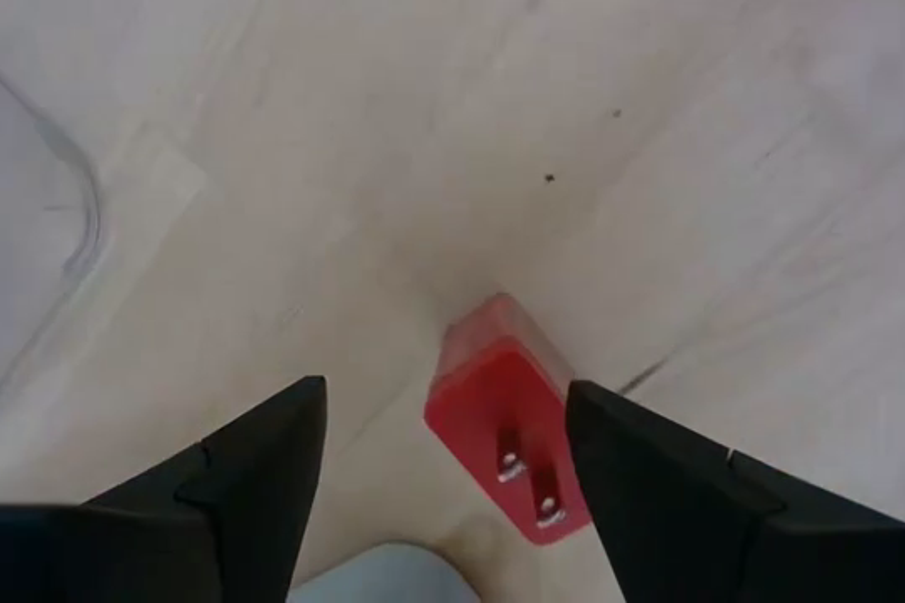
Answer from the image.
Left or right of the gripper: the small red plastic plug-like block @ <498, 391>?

Right.

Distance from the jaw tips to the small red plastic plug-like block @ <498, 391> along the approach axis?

0.016m.

